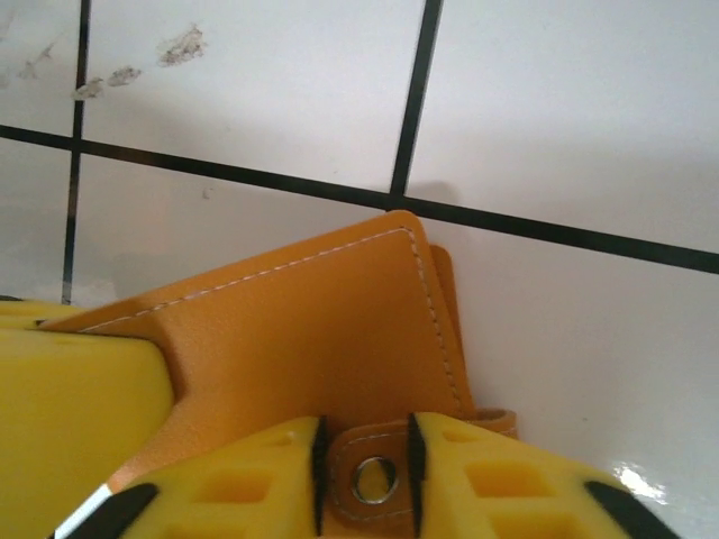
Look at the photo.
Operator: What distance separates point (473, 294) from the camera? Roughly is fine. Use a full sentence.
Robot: From where the picture was taken, point (473, 294) is about 10 centimeters away.
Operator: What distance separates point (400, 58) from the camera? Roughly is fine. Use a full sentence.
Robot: From where the picture was taken, point (400, 58) is about 10 centimeters away.
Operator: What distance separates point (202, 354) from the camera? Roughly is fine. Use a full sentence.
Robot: From where the picture was taken, point (202, 354) is about 9 centimeters away.
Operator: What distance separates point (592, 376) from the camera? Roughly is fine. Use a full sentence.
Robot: From where the picture was taken, point (592, 376) is about 10 centimeters away.
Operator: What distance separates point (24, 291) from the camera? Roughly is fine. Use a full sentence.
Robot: From where the picture was taken, point (24, 291) is about 15 centimeters away.
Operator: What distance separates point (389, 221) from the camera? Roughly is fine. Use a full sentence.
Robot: From where the picture was taken, point (389, 221) is about 9 centimeters away.
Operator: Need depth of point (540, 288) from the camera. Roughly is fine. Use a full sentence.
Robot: From the lens, point (540, 288) is about 10 centimeters away.
